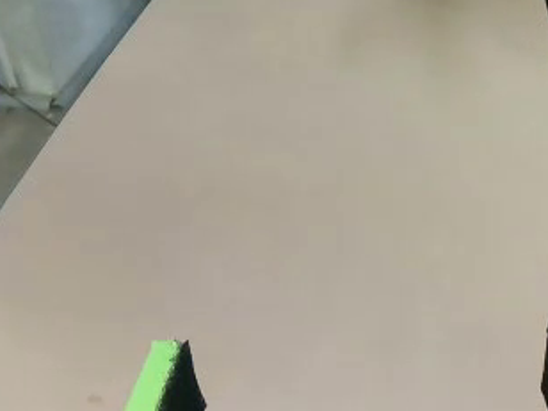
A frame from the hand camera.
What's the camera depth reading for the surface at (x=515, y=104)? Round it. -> Estimated at 73 centimetres.
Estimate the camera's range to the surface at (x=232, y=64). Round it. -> 81 centimetres.
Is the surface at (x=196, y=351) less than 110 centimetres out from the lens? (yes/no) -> Yes
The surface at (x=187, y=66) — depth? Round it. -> About 82 centimetres from the camera.
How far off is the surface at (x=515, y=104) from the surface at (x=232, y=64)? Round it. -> approx 36 centimetres
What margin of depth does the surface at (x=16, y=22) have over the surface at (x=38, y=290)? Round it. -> Roughly 148 centimetres farther from the camera.
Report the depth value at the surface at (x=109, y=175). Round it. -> Maybe 68 centimetres.
